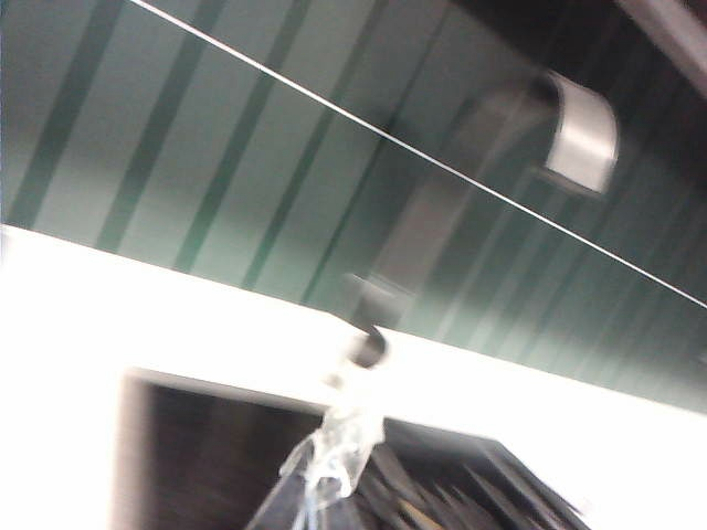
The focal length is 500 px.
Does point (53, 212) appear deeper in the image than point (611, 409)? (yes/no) No
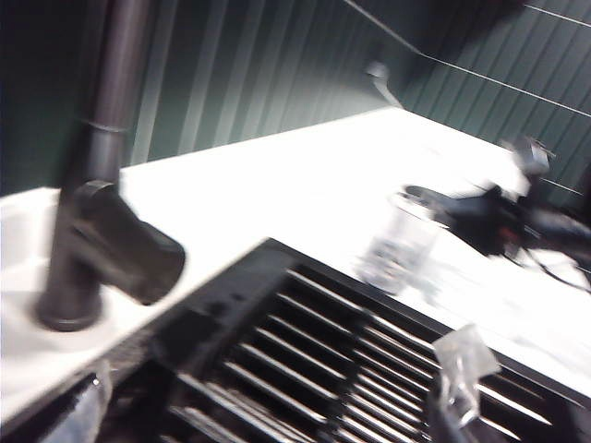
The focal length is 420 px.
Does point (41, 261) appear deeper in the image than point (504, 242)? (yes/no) No
